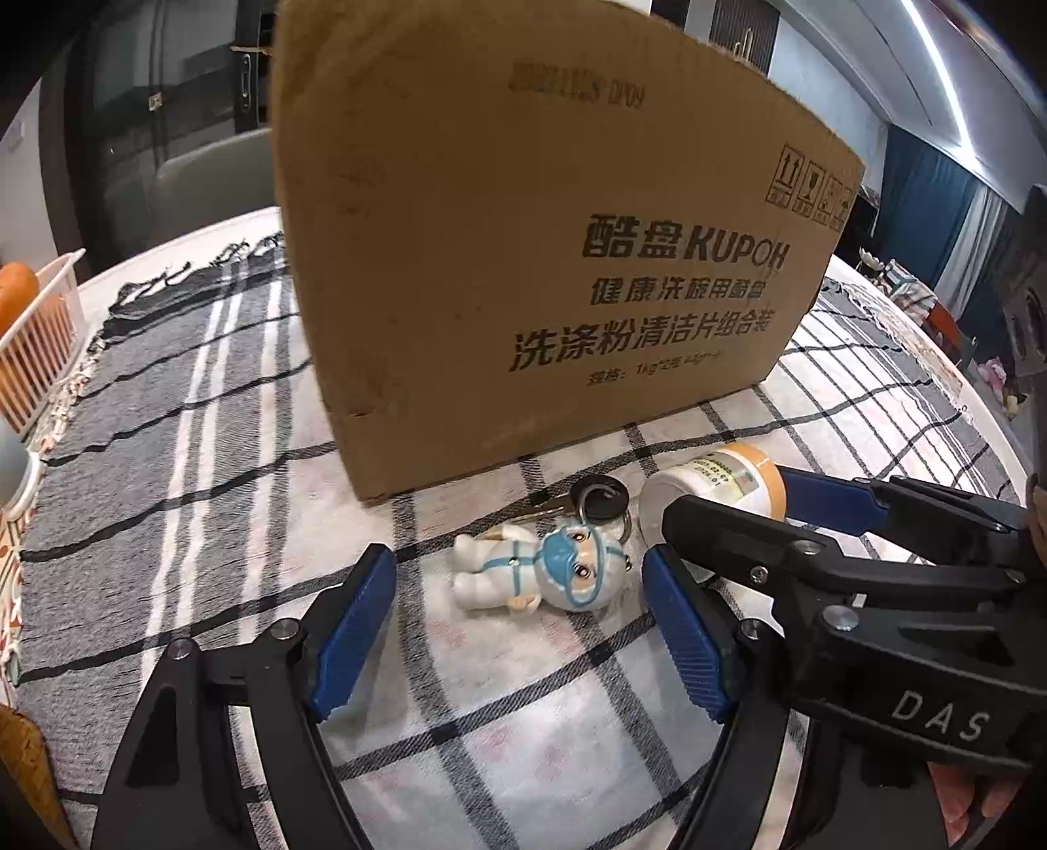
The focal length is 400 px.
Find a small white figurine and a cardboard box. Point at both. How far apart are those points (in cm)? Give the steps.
Small white figurine: at (576, 567), depth ≈ 10.5 cm
Cardboard box: at (557, 222), depth ≈ 8.1 cm
Offset across the image ≈ 8.4 cm
Depth offset = 10.5 − 8.1 = 2.4 cm
Distance = √(offset across the image² + depth offset²) = √(8.4² + 2.4²) = 8.7 cm
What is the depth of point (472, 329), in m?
0.095
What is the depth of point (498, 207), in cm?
7.3
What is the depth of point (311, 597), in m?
0.110
